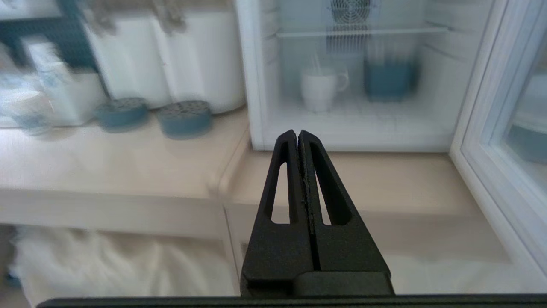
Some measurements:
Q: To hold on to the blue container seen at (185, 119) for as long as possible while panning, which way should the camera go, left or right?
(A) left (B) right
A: A
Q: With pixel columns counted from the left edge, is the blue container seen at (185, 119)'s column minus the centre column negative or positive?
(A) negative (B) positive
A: A
